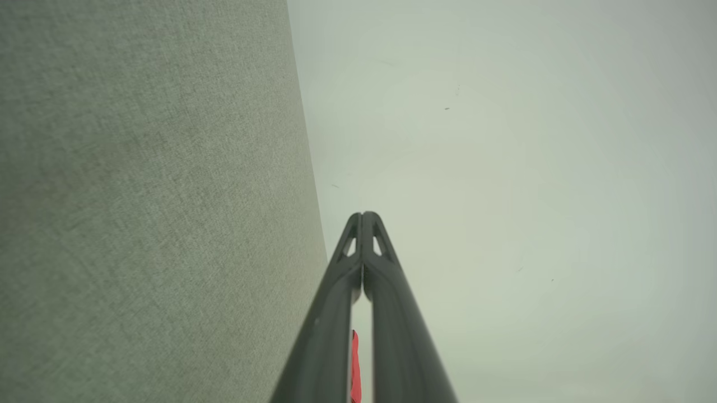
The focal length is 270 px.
Q1. Measure the straight-line distance from the point at [114, 349] to the point at [71, 333].
(A) 3.8 cm
(B) 2.6 cm
A1. B

Q2. Give the 3D distance separating the point at [87, 279] and the point at [144, 369].
(A) 6.6 cm
(B) 13.8 cm
(C) 28.7 cm
A2. A

Q3. please estimate depth for the point at [101, 346]
(A) 4.6 cm
(B) 6.5 cm
(C) 9.2 cm
(D) 13.0 cm
A3. D

Q4. is the point at [114, 349] behind the point at [70, 349] depth-wise
(A) Yes
(B) No
A4. A

Q5. What's the camera depth reading for the point at [63, 353]?
(A) 11.3 cm
(B) 24.2 cm
(C) 5.3 cm
(D) 2.5 cm
A5. A

